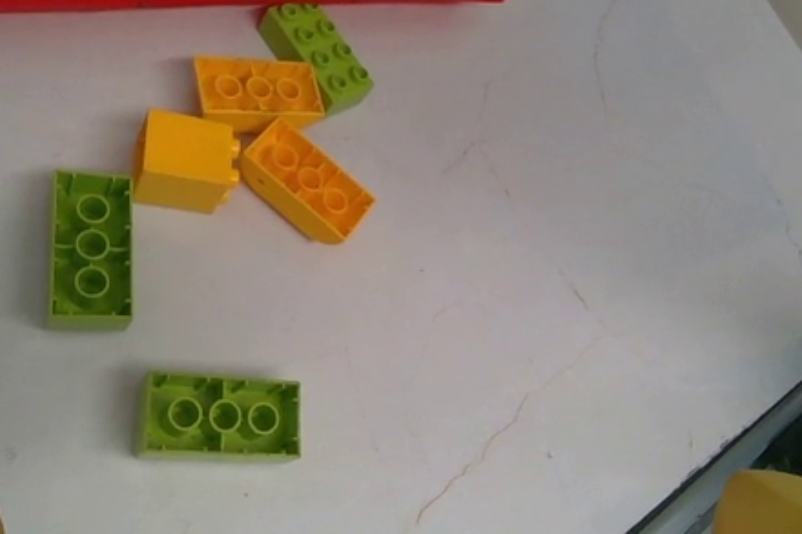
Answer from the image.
Operator: Sorting by position in the frame with the lowest in the image listed first, which of the green lego near (190, 410) or the green brick near (90, 299) comes first?
Robot: The green lego.
Operator: A vertical line starts at the photo's centre and slides sideways. To reach a side edge without ever crossing the green brick near (90, 299), which way should it slide, left or right?
Robot: Right.
